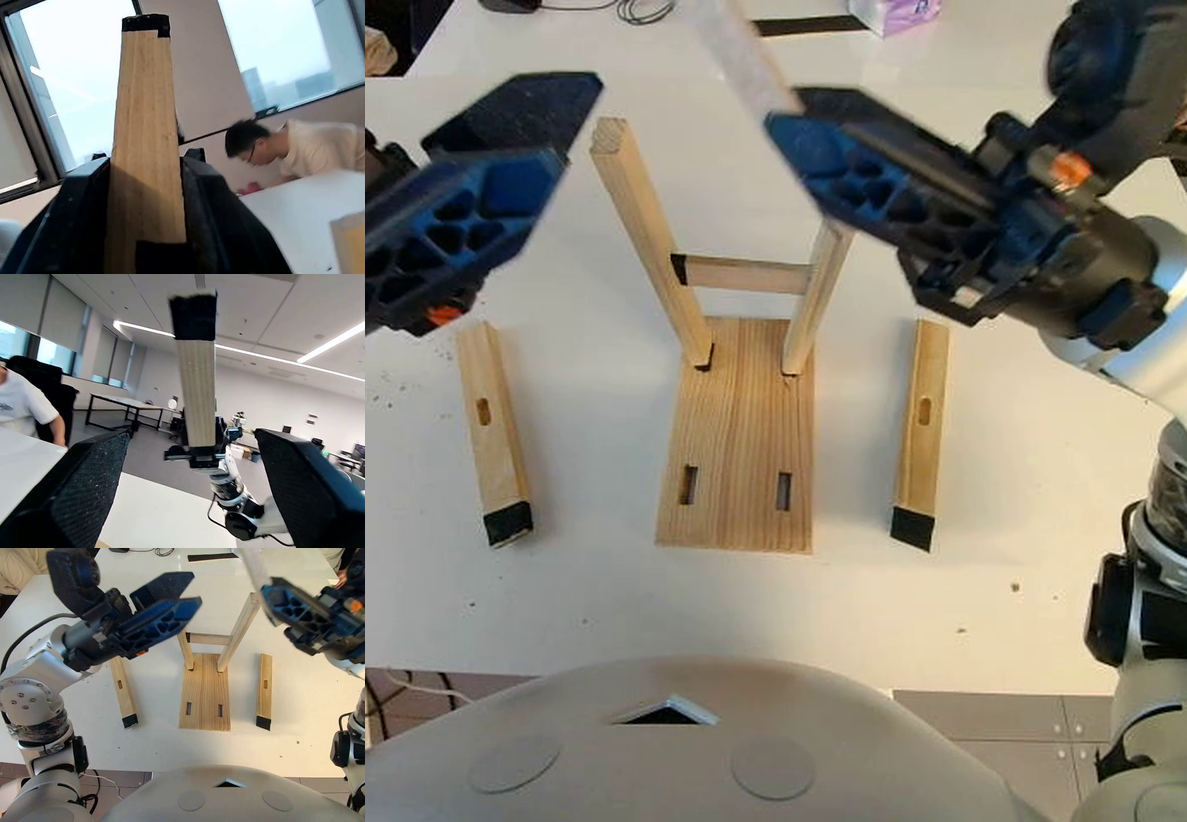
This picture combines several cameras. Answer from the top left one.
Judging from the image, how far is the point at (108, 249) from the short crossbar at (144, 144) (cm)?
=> around 4 cm
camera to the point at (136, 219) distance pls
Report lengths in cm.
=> around 8 cm
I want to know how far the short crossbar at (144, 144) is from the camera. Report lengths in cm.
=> around 9 cm
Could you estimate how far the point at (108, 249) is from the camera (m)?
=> around 0.07 m
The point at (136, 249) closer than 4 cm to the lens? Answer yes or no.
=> no
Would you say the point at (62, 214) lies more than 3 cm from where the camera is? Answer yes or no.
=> yes
